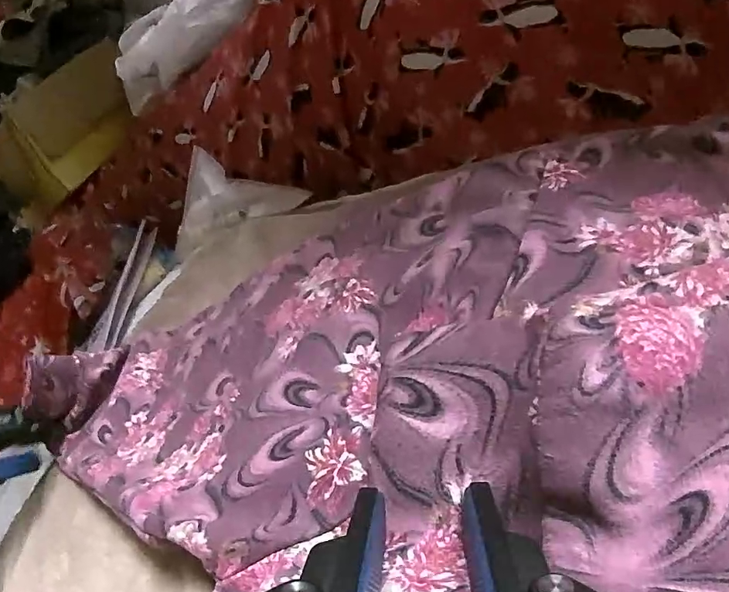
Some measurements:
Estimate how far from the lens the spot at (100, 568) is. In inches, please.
7.0 in

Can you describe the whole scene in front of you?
A purple fabric with pink flowers and dark swirls is spread over a tan surface, with your open gripper above it. Behind it is a red patterned cloth with dark and pale shapes. Some whitish plastic and a yellowish cardboard-like item are among the clutter on the left.

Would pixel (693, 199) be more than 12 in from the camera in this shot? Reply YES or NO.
NO

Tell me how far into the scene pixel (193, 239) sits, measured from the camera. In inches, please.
21.3 in

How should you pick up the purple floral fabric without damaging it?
Pinch a loose fold gently and lift it slowly so that it doesn't snag or tear.

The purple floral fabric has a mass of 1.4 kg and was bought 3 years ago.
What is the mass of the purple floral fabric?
1.4 kg

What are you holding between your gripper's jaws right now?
Nothing; the jaws are open and empty.

